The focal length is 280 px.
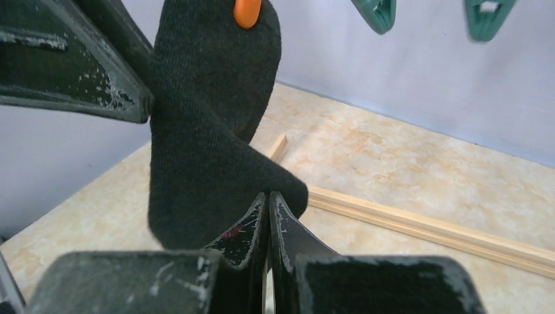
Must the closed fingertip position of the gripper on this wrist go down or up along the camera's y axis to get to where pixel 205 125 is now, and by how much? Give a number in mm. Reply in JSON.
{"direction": "up", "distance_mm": 36}

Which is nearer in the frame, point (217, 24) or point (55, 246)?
point (217, 24)

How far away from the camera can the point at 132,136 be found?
0.72 meters

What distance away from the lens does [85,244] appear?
1.670ft

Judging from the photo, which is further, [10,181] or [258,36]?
[10,181]

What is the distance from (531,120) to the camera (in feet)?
1.61

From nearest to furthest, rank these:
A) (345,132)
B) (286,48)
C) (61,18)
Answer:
(61,18) < (345,132) < (286,48)

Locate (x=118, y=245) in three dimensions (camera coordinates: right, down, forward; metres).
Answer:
(-0.283, 0.154, 0.498)

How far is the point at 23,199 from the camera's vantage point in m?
0.59

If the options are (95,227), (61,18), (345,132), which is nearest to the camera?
(61,18)

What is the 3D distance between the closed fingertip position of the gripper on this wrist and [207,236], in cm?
4.4

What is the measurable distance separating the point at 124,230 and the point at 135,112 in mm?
500

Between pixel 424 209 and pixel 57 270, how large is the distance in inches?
20.45

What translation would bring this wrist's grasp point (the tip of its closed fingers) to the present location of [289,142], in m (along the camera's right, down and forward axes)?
(0.030, -0.056, 0.479)

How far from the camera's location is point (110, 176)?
628 mm

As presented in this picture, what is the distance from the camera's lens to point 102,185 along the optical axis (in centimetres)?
61.3

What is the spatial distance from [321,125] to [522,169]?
1.259 feet

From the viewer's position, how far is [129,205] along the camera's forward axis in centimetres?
56.2

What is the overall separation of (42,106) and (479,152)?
0.65 metres

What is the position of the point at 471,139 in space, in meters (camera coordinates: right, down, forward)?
(0.396, -0.039, 0.573)

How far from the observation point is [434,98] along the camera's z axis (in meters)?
0.58

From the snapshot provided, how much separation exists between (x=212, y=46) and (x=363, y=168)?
46.6 centimetres

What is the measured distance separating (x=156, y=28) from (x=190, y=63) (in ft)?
2.12

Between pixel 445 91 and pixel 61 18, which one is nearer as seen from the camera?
pixel 61 18

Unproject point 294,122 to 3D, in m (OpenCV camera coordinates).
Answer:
(0.041, -0.088, 0.678)

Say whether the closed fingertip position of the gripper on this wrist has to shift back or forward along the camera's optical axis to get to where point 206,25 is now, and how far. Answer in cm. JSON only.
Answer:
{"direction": "back", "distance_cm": 2.0}

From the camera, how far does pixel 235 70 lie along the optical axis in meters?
0.15
